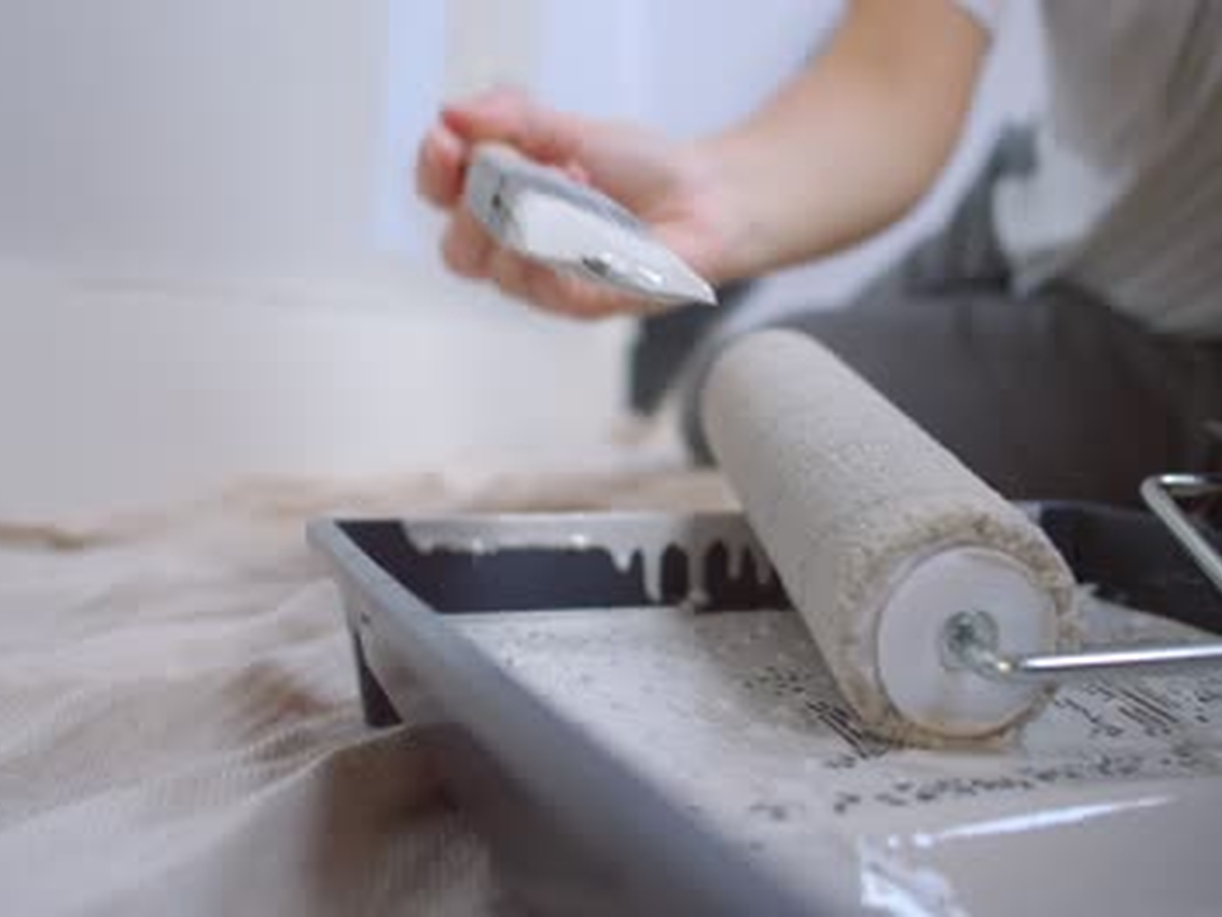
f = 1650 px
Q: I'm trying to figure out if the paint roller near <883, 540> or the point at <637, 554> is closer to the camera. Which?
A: the paint roller near <883, 540>
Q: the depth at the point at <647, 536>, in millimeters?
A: 667mm
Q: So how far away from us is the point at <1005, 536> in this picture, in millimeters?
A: 517mm
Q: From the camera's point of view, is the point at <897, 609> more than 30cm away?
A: yep
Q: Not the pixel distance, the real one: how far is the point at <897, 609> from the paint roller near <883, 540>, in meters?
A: 0.022m
